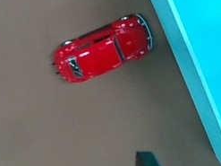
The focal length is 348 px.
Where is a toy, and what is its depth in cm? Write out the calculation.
Pixel: (102, 48)
Endpoints: (56, 69), (150, 29)
Apparent size = √((150 − 56)² + (69 − 29)²) = 102 px
True size ≈ 11.2 cm
Depth = focal length × true size ÷ apparent size = 348 × 11.2 ÷ 102 = 38.2 cm
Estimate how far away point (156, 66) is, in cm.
40.5
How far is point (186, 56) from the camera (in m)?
0.328
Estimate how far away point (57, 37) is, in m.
0.392
